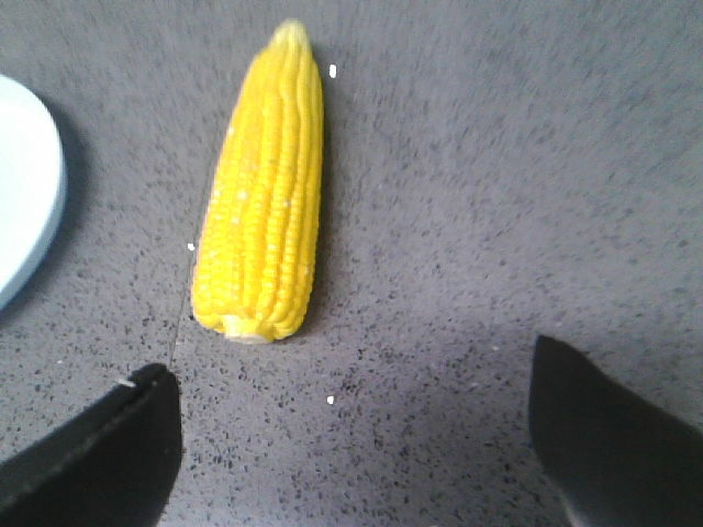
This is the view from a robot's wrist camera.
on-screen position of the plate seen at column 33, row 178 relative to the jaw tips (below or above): above
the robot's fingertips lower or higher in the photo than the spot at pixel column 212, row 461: higher
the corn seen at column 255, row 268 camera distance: 22.0 centimeters
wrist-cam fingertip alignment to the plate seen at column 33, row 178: left: 17.4 centimeters, up: 0.4 centimeters
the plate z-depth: 29.4 centimeters
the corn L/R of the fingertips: left
